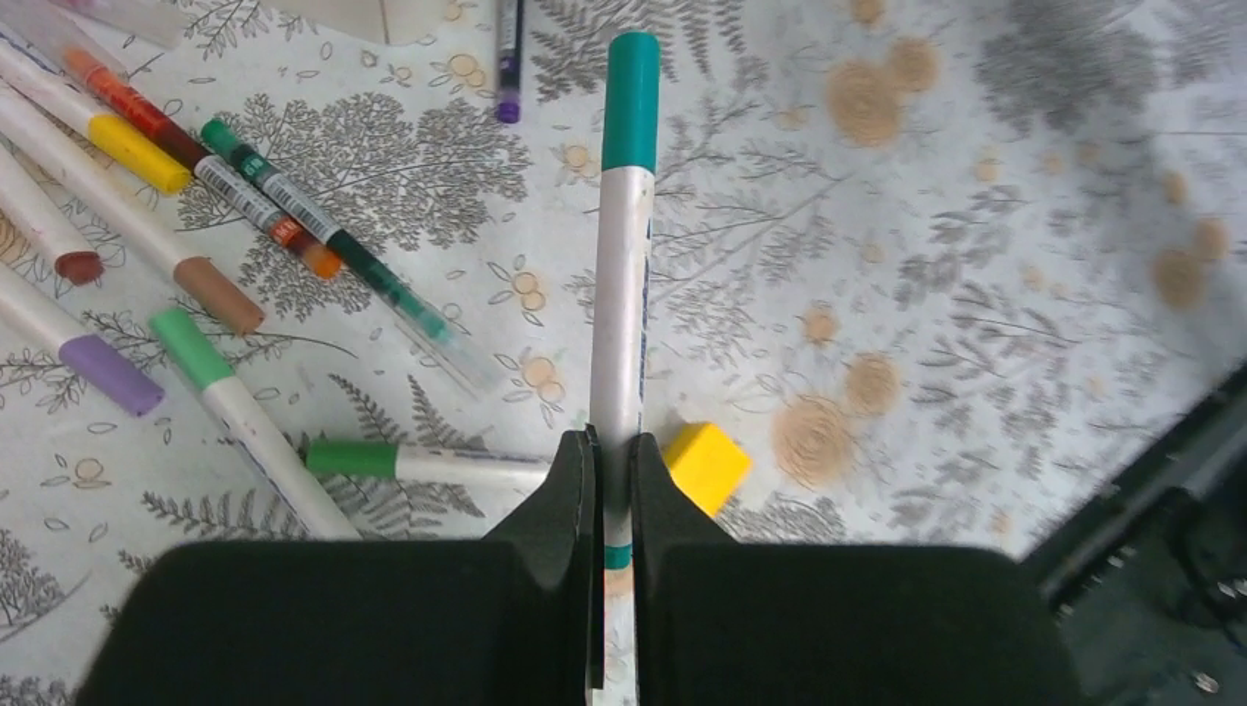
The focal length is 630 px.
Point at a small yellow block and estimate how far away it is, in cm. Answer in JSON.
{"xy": [708, 462], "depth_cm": 24.5}
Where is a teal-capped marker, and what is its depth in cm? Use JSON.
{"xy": [634, 58], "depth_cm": 14.0}
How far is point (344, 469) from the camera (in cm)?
22.6
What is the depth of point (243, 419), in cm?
21.7
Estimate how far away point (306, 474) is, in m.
0.225
